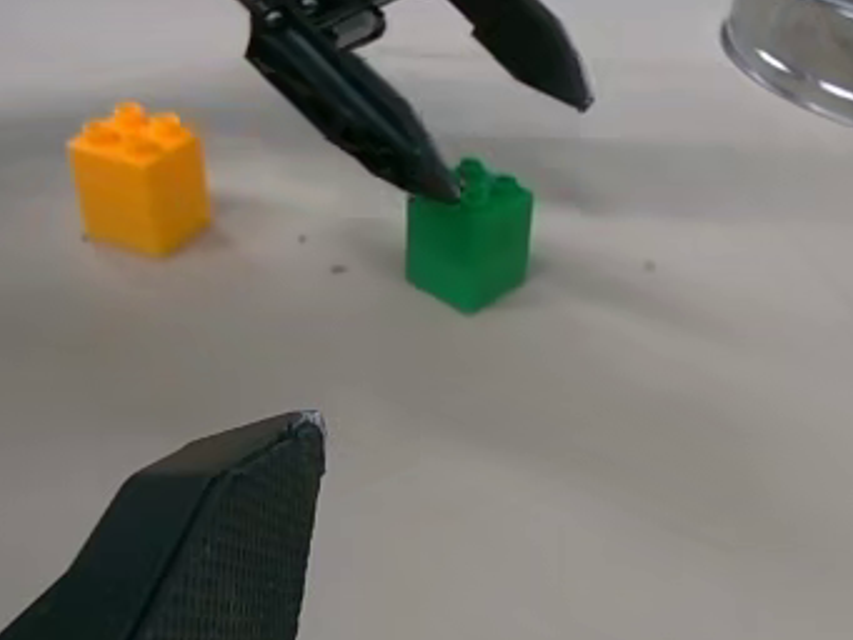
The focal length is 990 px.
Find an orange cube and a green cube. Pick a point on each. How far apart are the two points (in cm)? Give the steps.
Orange cube: at (133, 161), depth ≈ 31.3 cm
Green cube: at (471, 243), depth ≈ 32.0 cm
Difference in the image plane ≈ 11.0 cm
Depth difference = 32.0 - 31.3 = 0.7 cm
Straight-line distance = √(difference in the image plane² + depth difference²) = √(11.0² + 0.7²) = 11.0 cm
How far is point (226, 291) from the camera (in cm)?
32.0
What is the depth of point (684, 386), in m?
0.314
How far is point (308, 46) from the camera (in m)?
0.301
